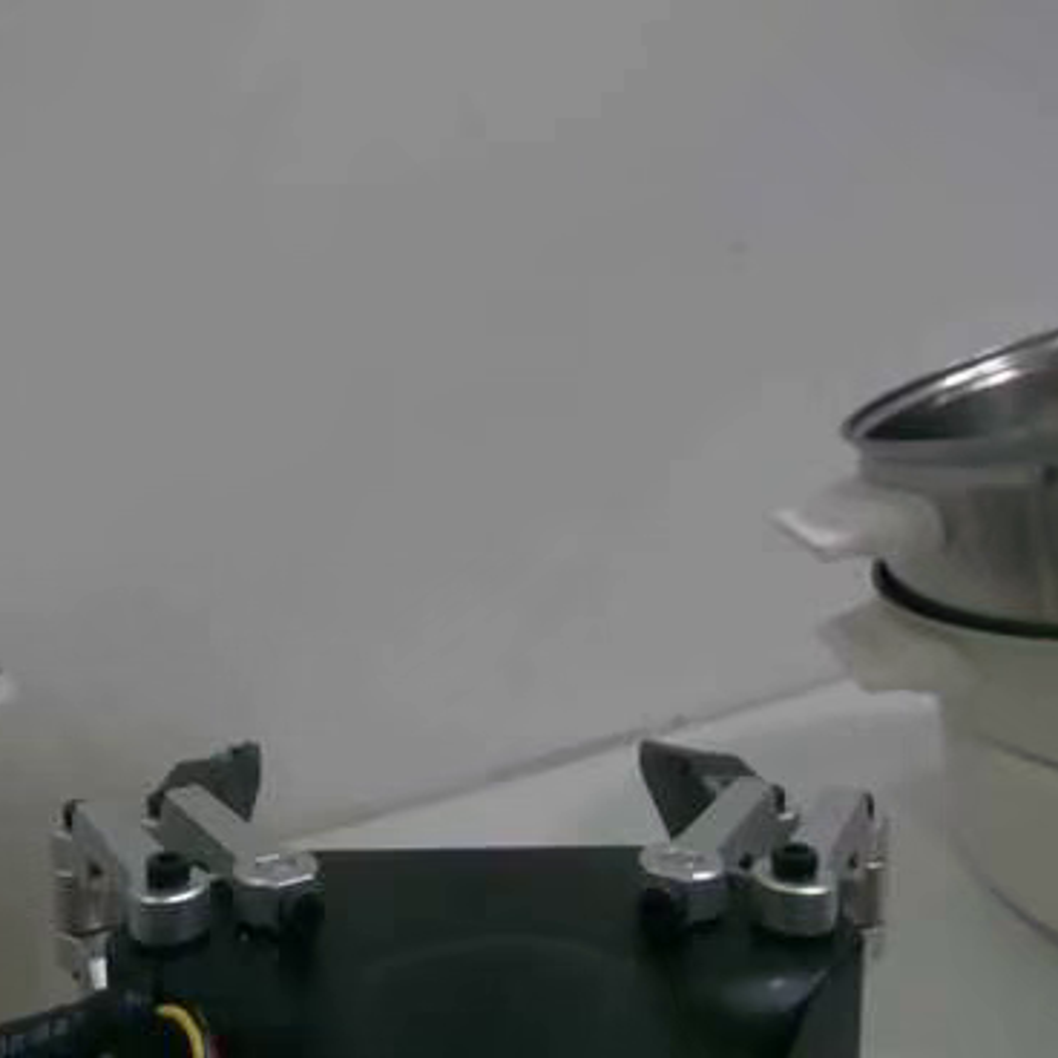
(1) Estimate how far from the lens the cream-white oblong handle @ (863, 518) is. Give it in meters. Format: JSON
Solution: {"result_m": 0.369}
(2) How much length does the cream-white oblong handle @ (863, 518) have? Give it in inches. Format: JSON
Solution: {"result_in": 2.6}
